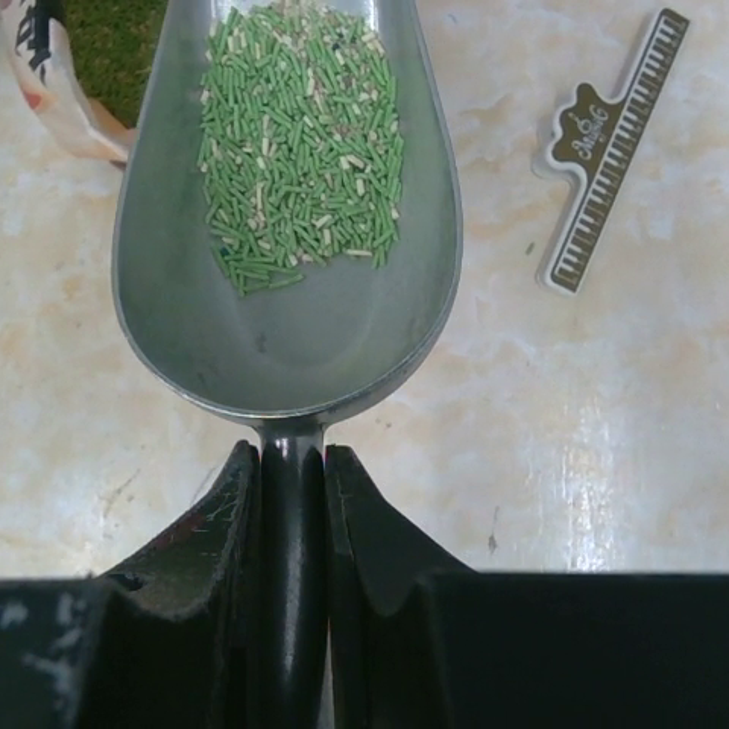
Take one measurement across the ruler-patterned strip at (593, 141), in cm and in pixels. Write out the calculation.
Physical size ≈ 4.3 cm
Edge pixels: (553, 125), (632, 158)
Size in pixels = √((632 - 553)² + (158 - 125)²) = 86 px
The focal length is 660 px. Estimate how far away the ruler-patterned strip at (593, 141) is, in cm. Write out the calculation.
Distance from the camera = focal length · physical size / size in pixels = 660 · 4.3 / 86 = 33.0 cm
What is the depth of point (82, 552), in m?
0.354
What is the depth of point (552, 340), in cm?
32.0
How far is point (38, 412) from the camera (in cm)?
36.7
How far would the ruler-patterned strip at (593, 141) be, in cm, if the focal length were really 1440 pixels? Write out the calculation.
Distance from the camera = focal length · physical size / size in pixels = 1440 · 4.3 / 86 = 72.0 cm
